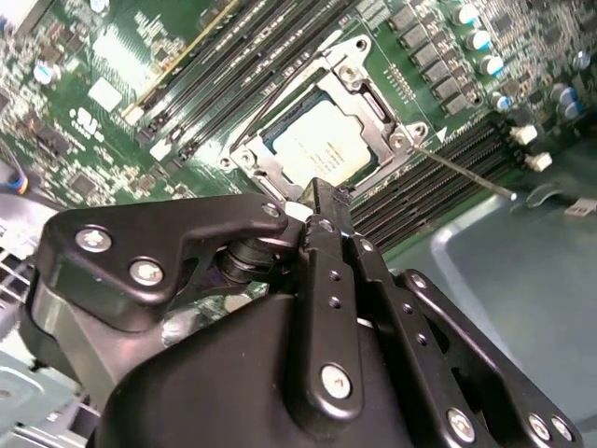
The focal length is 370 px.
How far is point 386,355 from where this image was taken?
0.084 m

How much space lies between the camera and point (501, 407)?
0.083m

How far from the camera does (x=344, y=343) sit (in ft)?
0.236

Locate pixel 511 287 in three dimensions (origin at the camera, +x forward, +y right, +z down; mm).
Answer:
(179, 105, 32)

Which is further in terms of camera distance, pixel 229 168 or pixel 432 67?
pixel 229 168

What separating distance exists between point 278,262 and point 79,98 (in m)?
0.154

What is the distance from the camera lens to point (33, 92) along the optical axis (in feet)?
0.621

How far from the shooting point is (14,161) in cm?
19.2

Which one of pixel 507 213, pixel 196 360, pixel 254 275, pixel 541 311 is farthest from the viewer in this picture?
pixel 507 213

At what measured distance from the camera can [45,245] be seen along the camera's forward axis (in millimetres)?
66

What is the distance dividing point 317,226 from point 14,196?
22.0 cm

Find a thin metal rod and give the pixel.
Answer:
[466,174]

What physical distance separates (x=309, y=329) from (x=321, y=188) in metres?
0.090

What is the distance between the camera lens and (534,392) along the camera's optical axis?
88 millimetres

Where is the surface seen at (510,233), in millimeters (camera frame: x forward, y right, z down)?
(202, 118, 6)

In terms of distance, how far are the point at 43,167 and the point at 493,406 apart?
0.241 m

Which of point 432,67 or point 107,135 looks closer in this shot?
point 432,67

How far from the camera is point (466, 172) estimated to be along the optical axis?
20.9cm
